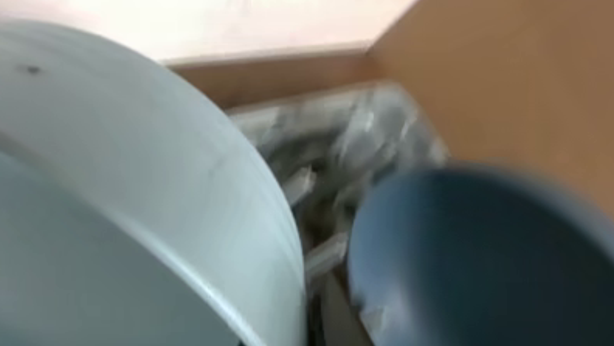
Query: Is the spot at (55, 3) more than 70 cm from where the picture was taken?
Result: no
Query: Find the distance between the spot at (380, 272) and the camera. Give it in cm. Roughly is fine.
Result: 35 cm
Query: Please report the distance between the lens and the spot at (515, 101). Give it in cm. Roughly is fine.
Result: 56 cm
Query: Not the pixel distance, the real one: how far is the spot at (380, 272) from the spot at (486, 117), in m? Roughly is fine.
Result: 0.31 m
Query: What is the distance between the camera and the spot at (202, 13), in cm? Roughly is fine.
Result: 42 cm
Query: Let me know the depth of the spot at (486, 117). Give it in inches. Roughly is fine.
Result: 23 in
